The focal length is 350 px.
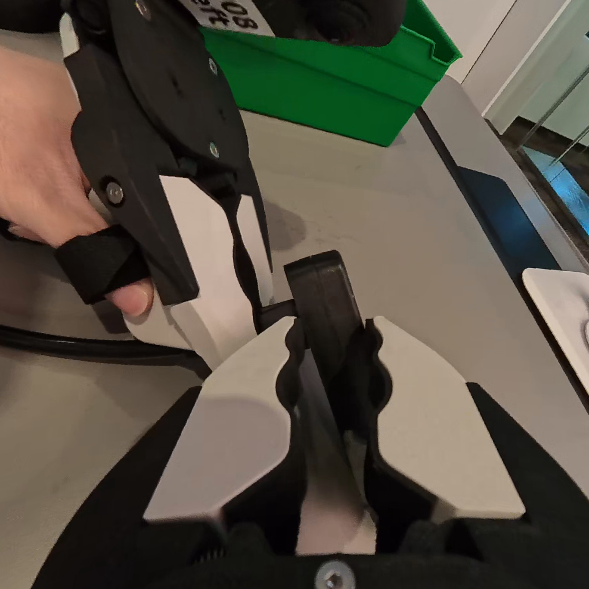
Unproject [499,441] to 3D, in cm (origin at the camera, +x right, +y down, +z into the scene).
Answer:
(4.6, 3.2, 6.8)

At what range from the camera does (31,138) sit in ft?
0.459

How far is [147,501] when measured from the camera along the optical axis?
0.065 meters

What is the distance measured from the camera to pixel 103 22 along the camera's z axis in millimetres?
125

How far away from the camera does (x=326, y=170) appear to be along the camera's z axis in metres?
0.335

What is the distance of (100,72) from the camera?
115 millimetres

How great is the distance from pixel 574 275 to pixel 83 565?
0.513 m

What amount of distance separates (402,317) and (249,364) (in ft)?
0.597

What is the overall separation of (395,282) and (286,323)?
0.586 feet

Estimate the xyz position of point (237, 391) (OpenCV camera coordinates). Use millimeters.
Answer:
(-15, 26, 92)

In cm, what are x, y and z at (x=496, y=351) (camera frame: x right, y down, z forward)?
(17.3, 4.8, 27.2)

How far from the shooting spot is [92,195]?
0.157m

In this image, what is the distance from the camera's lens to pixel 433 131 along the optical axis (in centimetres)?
48.3

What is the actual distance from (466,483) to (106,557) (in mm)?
65

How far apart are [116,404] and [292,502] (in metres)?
0.121

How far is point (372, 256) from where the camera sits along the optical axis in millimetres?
288

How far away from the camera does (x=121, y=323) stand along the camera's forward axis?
0.188m

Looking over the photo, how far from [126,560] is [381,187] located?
350mm
